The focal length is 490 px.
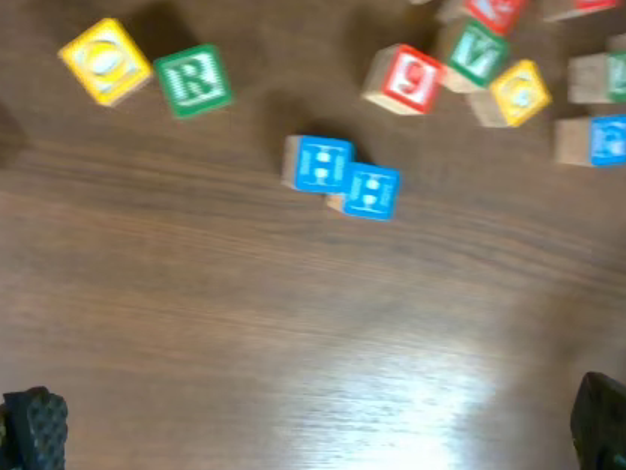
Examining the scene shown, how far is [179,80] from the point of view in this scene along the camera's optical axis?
247 millimetres

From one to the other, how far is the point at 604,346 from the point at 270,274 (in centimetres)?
28.8

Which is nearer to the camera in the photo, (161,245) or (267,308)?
(161,245)

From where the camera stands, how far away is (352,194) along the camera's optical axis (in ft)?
0.933

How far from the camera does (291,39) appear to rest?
0.941ft

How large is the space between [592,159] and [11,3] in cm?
35.5

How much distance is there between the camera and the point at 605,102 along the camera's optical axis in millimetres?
322

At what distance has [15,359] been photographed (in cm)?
28.2

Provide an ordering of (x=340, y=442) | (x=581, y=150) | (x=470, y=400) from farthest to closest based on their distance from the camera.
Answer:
(x=470, y=400) → (x=340, y=442) → (x=581, y=150)

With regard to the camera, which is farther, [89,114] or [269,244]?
[269,244]

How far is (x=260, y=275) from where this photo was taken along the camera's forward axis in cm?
31.2

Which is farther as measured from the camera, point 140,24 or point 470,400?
point 470,400

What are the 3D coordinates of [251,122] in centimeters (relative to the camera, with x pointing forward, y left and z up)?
(29.0, 3.7, 6.7)

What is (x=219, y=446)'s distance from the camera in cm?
32.9

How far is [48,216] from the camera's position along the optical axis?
271 mm

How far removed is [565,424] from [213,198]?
1.136 ft

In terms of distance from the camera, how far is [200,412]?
32.0 centimetres

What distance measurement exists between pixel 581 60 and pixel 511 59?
49mm

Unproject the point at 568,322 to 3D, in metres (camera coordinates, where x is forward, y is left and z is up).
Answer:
(0.386, -0.202, -0.069)

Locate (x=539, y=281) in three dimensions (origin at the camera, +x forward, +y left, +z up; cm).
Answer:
(37.1, -17.2, -3.5)

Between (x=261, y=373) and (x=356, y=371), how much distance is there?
6.8 centimetres

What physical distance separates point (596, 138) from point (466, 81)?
102 millimetres

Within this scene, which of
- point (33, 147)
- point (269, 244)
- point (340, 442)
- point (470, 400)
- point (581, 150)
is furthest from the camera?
point (470, 400)
